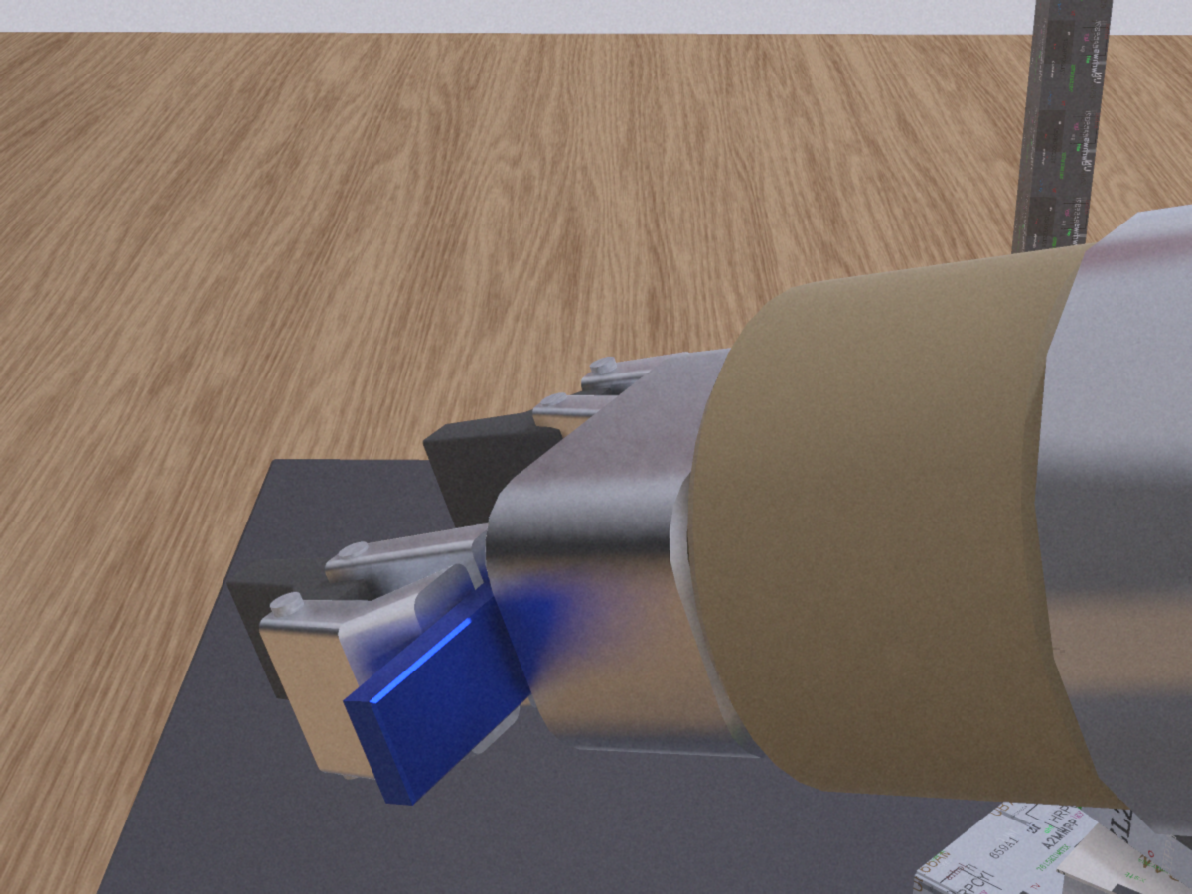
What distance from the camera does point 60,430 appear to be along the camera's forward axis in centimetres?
246.7

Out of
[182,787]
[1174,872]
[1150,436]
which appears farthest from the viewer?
[182,787]

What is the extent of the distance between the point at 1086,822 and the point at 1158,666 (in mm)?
406

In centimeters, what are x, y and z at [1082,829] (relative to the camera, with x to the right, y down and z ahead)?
(14.9, 11.7, 57.5)

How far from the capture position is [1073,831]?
1.885ft

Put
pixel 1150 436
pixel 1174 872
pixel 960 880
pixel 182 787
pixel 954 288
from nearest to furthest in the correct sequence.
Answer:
pixel 1150 436 < pixel 954 288 < pixel 1174 872 < pixel 960 880 < pixel 182 787

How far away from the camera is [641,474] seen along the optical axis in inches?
9.64

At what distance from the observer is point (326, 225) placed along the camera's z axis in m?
3.24

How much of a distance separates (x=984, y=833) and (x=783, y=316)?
37.1 cm

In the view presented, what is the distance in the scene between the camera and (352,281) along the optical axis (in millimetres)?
2988

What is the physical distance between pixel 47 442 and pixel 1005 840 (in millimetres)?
2045

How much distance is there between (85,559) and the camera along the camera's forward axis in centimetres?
214.3

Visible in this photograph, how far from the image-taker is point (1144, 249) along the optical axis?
20.9 cm

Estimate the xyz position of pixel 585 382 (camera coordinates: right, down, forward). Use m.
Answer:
(-0.002, -0.011, 0.324)

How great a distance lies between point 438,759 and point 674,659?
3.4 cm

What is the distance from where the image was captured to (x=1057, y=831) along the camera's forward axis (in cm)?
57.5

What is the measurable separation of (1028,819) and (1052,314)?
1.308ft

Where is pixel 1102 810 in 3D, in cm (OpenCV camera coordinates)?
(13.2, 9.5, 49.1)

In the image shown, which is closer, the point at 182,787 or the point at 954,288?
the point at 954,288

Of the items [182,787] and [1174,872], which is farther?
[182,787]

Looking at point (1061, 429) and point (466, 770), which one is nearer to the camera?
point (1061, 429)

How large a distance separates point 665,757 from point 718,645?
418 mm

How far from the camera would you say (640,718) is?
25.1 centimetres
